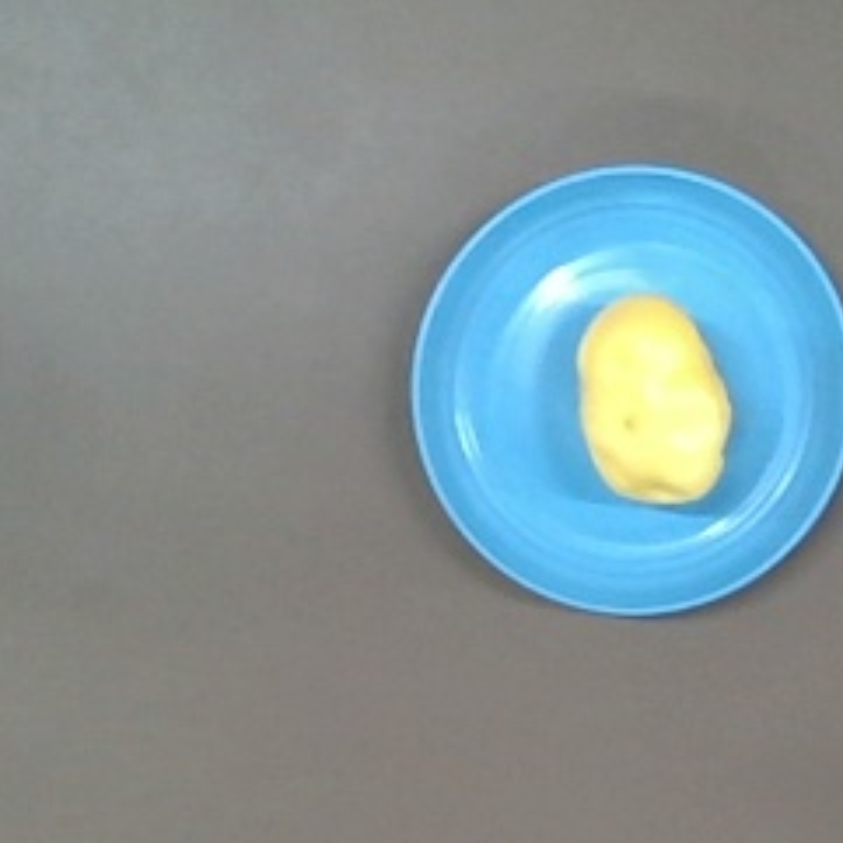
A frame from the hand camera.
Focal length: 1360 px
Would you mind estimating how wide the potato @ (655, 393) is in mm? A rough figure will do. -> I'd say 65 mm.
